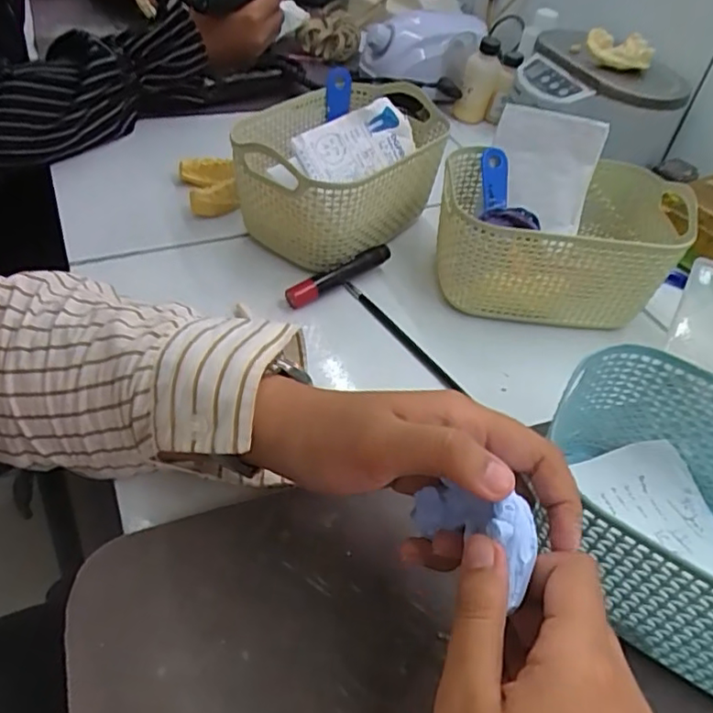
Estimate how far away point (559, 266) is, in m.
0.409
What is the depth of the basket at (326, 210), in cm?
48.5
